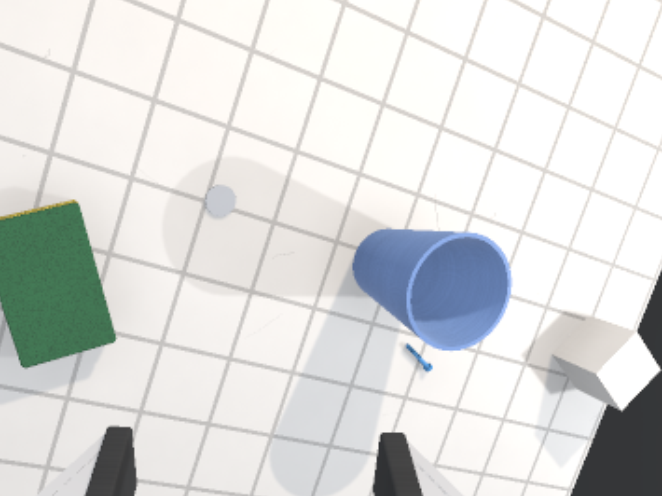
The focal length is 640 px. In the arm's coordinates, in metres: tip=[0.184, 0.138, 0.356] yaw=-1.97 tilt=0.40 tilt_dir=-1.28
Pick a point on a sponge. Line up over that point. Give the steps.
Sponge: at (47, 282)
Going straight down, the gripper lands at: (114, 238)
Gap right in the image ≈ -0.045 m
Gap up in the image ≈ -0.024 m
Image right, in the arm's axes = (cos(yaw), sin(yaw)) = (cos(-1.97), sin(-1.97)) = (-0.389, -0.921)
Image up, in the arm's axes = (-sin(yaw), cos(yaw)) = (0.921, -0.389)
Move = gap right * image right + gap up * image up = -0.045 * (-0.389, -0.921) + (-0.024) * (0.921, -0.389) = (-0.005, 0.051) m
New position = tip + move = (0.184, 0.138) + (-0.005, 0.051) = (0.179, 0.189) m
Distance to move = sqrt((-0.005)^2 + 0.051^2) = 0.051 m
Already lined up (within 0.02 m)? 0.051 >= 0.02, so no
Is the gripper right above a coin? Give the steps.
Coin: at (220, 200)
Going straight down, the gripper lands at: (114, 238)
Gap right in the image ≈ 0.076 m
Gap up in the image ≈ 0.026 m
Image right, in the arm's axes = (cos(yaw), sin(yaw)) = (cos(-1.97), sin(-1.97)) = (-0.389, -0.921)
Image up, in the arm's axes = (-sin(yaw), cos(yaw)) = (0.921, -0.389)
Move = gap right * image right + gap up * image up = 0.076 * (-0.389, -0.921) + 0.026 * (0.921, -0.389) = (-0.006, -0.080) m
New position = tip + move = (0.184, 0.138) + (-0.006, -0.080) = (0.178, 0.058) m
Distance to move = sqrt((-0.006)^2 + (-0.080)^2) = 0.080 m
Lined up (within 0.02 m)? 0.080 >= 0.02, so no
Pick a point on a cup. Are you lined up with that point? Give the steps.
Cup: at (442, 286)
Going straight down, the gripper lands at: (114, 238)
Gap right in the image ≈ 0.239 m
Gap up in the image ≈ -0.037 m
Image right, in the arm's axes = (cos(yaw), sin(yaw)) = (cos(-1.97), sin(-1.97)) = (-0.389, -0.921)
Image up, in the arm's axes = (-sin(yaw), cos(yaw)) = (0.921, -0.389)
Move = gap right * image right + gap up * image up = 0.239 * (-0.389, -0.921) + (-0.037) * (0.921, -0.389) = (-0.127, -0.206) m
New position = tip + move = (0.184, 0.138) + (-0.127, -0.206) = (0.057, -0.068) m
Distance to move = sqrt((-0.127)^2 + (-0.206)^2) = 0.242 m
Lined up (within 0.02 m)? 0.242 >= 0.02, so no
